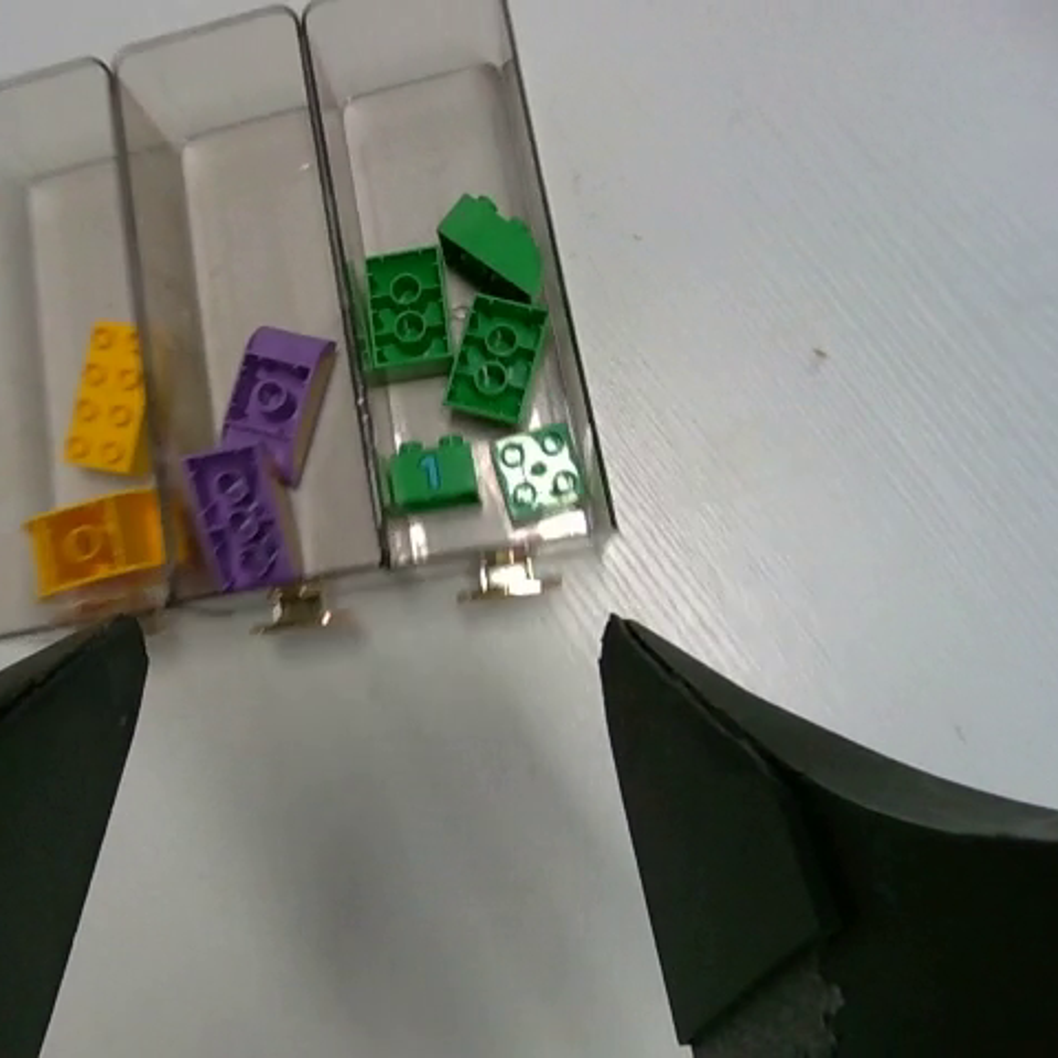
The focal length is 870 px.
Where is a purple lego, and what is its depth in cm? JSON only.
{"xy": [283, 375], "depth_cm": 36.4}
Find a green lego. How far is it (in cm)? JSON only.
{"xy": [503, 340], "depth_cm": 35.1}
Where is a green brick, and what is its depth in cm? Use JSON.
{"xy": [411, 347], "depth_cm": 35.1}
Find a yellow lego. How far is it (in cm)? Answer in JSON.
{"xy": [106, 441], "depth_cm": 36.1}
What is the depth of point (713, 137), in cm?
36.1
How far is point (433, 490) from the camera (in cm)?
33.2
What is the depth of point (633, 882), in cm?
33.1
